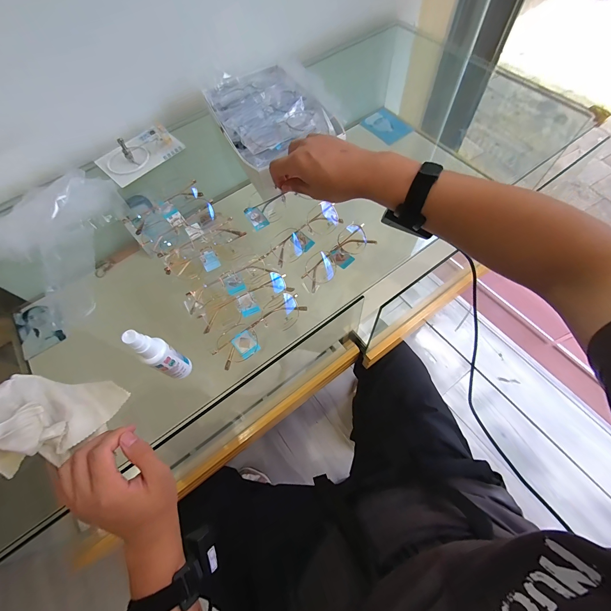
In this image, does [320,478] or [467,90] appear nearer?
[320,478]

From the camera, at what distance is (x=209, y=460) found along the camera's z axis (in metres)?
0.540

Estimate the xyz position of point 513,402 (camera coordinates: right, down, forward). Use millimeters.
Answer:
(811, 378, 1160)

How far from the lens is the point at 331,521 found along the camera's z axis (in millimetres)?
430

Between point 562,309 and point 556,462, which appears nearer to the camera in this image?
point 562,309

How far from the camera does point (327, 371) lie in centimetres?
61.9

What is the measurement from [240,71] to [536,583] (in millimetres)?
1059

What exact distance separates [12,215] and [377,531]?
770 mm

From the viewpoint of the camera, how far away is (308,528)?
0.450m

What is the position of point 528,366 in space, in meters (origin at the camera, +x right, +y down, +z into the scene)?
(0.900, 0.246, 1.201)

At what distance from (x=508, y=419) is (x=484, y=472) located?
826 mm

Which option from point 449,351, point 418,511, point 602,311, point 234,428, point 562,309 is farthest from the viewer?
point 449,351

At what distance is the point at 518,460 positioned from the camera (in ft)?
3.516

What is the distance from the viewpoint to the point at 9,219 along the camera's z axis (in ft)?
1.680

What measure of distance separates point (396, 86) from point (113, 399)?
1.072 m

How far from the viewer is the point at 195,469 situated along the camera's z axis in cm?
53.7

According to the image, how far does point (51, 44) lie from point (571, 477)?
1854 millimetres

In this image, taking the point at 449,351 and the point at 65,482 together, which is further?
the point at 449,351

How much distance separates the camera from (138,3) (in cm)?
65.2

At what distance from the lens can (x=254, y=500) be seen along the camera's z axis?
21.29 inches

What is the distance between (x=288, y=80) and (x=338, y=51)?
376 millimetres

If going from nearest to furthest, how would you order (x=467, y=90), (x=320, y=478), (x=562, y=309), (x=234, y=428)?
1. (x=562, y=309)
2. (x=234, y=428)
3. (x=320, y=478)
4. (x=467, y=90)

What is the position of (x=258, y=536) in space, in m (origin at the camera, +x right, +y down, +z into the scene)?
(-0.078, 0.378, 0.487)
